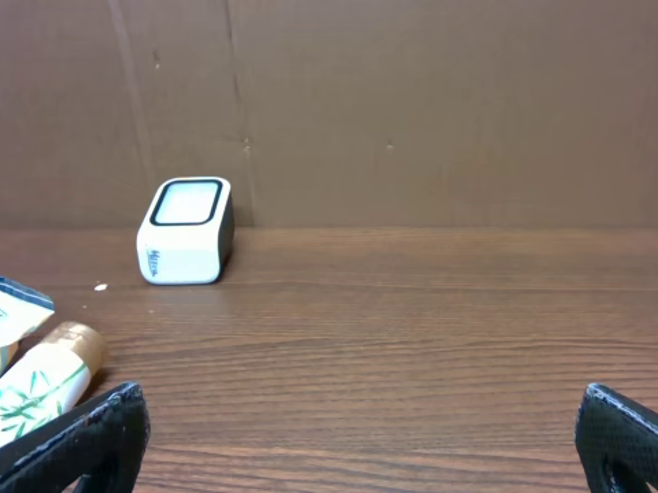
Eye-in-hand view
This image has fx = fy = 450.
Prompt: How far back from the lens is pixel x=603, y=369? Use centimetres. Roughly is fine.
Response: 35 centimetres

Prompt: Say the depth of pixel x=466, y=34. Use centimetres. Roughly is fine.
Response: 53 centimetres

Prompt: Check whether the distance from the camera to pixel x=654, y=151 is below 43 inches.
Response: yes

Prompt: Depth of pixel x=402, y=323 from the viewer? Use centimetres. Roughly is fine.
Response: 43 centimetres

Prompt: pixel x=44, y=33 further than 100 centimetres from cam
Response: no

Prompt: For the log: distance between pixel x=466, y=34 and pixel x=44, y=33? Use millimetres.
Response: 526 millimetres

